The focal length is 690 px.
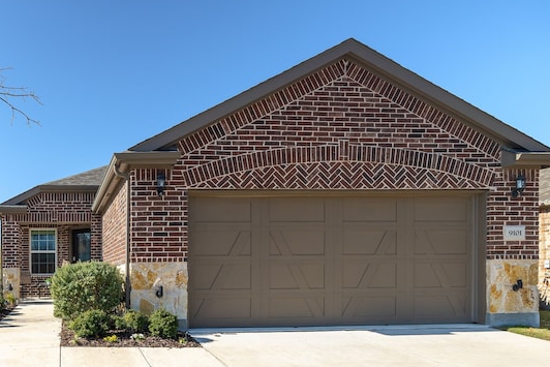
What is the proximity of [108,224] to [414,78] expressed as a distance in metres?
9.44

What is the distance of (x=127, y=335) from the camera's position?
36.7ft

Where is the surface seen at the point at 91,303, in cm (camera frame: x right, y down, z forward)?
(-321, 209, 1202)

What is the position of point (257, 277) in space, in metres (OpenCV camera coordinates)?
(-0.31, 1.72, 12.60)

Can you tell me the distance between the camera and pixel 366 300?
1290 cm

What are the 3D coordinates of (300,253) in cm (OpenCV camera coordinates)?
(47, 130, 1271)

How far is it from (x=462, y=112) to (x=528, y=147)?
1.49m

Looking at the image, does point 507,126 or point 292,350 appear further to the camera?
point 507,126

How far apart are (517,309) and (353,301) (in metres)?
3.18

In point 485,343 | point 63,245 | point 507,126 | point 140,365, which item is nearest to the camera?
point 140,365

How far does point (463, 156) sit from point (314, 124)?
292cm

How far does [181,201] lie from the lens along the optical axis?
12.1 m

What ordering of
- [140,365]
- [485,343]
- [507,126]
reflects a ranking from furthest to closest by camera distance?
[507,126] > [485,343] > [140,365]

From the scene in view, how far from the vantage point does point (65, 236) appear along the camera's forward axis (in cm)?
2356

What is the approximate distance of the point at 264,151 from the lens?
40.8ft

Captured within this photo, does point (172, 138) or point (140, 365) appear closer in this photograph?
point (140, 365)

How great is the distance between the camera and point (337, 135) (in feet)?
41.6

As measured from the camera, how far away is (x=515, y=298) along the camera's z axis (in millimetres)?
13111

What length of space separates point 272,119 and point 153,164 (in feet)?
7.55

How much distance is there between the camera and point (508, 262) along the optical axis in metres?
13.1

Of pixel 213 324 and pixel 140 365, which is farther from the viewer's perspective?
pixel 213 324

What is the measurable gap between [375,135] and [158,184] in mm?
4080

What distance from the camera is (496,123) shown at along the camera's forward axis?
12981 mm
